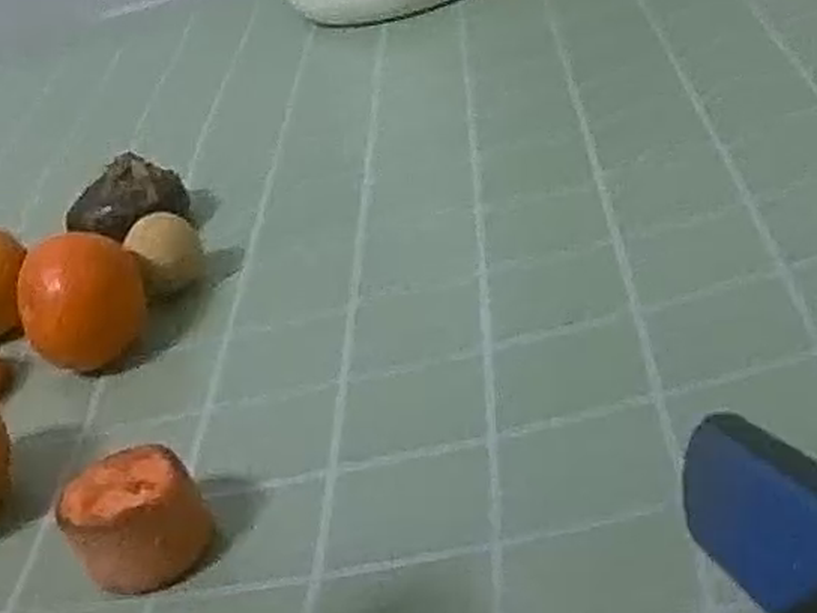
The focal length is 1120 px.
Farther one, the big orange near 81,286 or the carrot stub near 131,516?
The big orange
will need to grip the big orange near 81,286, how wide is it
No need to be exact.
About 4 cm
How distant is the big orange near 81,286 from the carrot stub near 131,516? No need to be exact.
About 10 cm
